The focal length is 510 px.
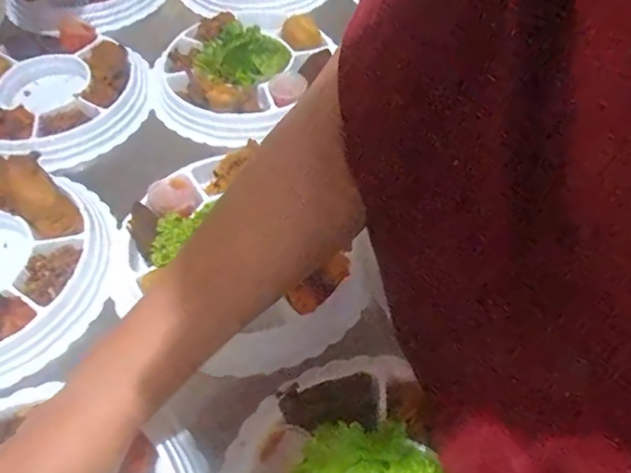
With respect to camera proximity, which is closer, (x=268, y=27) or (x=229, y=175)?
(x=229, y=175)

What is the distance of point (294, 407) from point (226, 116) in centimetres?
32.9

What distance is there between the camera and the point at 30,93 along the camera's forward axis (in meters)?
0.613

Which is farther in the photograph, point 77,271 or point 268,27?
point 268,27

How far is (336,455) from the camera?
0.311 m

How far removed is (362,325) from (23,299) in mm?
274

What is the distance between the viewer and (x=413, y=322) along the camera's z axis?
352mm

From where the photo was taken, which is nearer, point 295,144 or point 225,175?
point 295,144

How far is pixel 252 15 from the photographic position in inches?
25.33

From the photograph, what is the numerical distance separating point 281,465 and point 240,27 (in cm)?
51.1

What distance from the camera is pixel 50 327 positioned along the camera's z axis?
0.395 metres

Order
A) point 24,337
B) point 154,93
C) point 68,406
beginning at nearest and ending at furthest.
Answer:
point 68,406 → point 24,337 → point 154,93

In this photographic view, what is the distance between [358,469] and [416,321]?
0.344 ft

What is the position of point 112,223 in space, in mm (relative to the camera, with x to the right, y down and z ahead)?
(-192, -12, 475)

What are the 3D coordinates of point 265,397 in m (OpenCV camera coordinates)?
(-0.037, 0.120, 0.375)

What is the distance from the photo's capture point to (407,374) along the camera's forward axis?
363 mm

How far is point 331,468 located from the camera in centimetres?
30.7

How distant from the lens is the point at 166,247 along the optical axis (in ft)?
1.352

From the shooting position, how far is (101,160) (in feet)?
1.812

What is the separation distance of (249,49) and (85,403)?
471 mm

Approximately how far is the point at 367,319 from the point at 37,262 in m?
0.281

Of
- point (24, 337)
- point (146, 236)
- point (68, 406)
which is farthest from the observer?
point (146, 236)

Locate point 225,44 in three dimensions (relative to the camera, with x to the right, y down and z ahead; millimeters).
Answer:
(-107, -226, 609)
